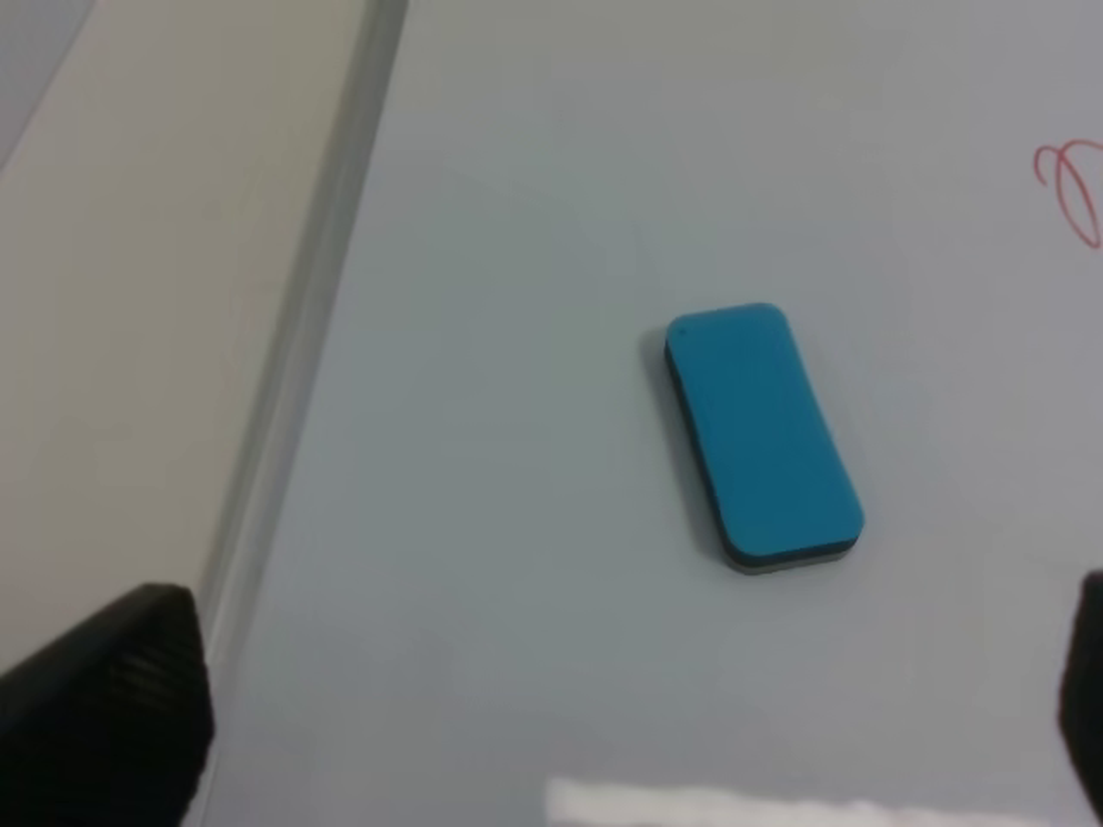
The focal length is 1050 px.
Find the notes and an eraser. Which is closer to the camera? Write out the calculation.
Notes: pixel (1069, 188), depth ≈ 47.0 cm
Eraser: pixel (759, 433), depth ≈ 39.6 cm
Depths: 39.6 < 47.0
Answer: eraser
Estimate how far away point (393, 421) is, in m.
0.423
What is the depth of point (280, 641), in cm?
38.0
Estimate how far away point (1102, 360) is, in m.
0.428
